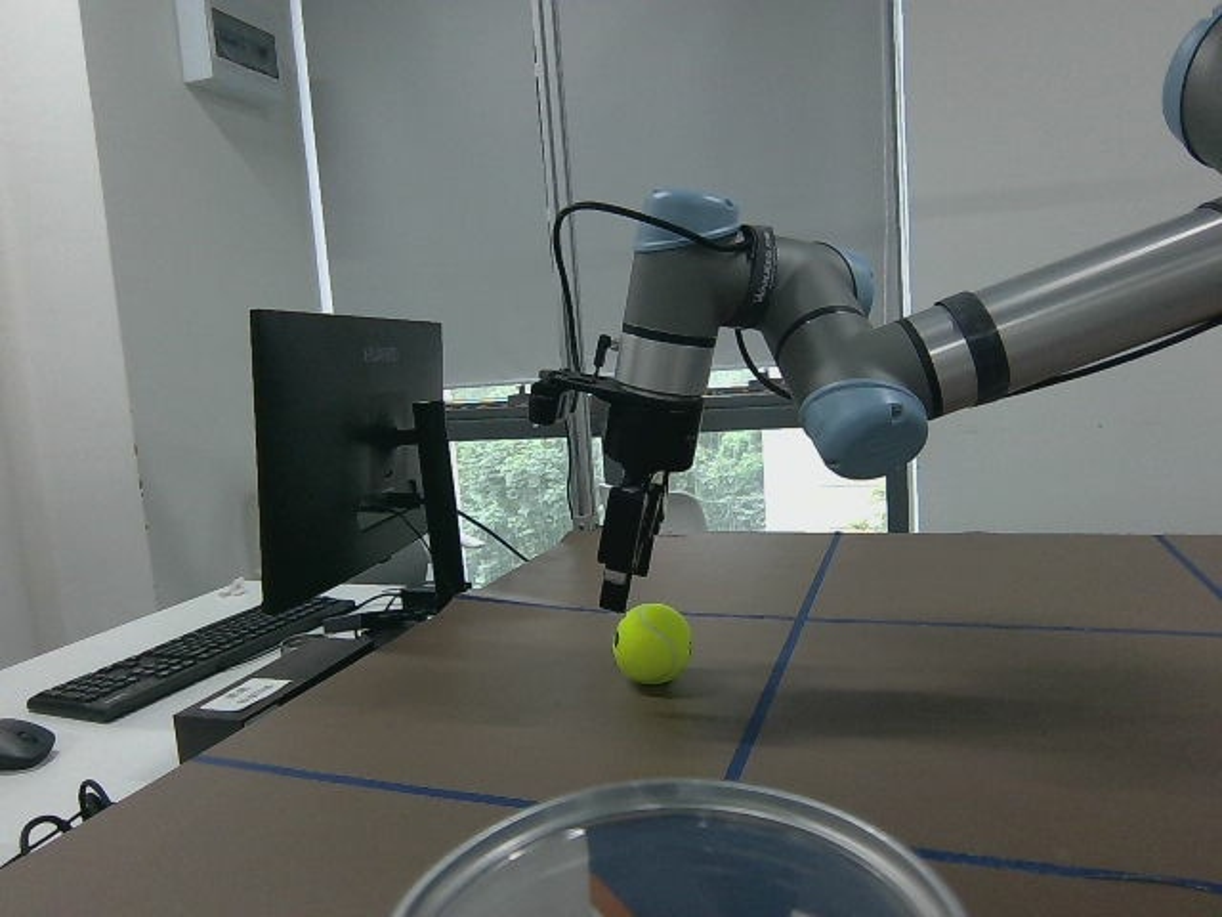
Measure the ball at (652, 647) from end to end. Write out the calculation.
Real size ≈ 6.6 cm
Edges: (652, 604), (652, 684)
Size in the image = 684 - 604 = 80 px
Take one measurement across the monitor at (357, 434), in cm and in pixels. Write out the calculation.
Real size ≈ 30.9 cm
Edges: (352, 317), (363, 569)
Size in the image = √((363 - 352)² + (569 - 317)²) = 252 px
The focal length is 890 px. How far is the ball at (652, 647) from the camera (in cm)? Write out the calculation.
Distance from the camera = focal length · real size / size in the image = 890 · 6.6 / 80 = 73.4 cm
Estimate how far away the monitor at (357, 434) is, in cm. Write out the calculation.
Distance from the camera = focal length · real size / size in the image = 890 · 30.9 / 252 = 109.1 cm
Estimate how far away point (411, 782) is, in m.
0.61
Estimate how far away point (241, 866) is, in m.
0.52
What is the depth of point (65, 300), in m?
2.04
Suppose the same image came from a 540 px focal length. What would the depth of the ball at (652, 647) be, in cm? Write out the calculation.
Distance from the camera = focal length · real size / size in the image = 540 · 6.6 / 80 = 44.5 cm
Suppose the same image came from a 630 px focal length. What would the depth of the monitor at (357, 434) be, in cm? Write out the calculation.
Distance from the camera = focal length · real size / size in the image = 630 · 30.9 / 252 = 77.2 cm
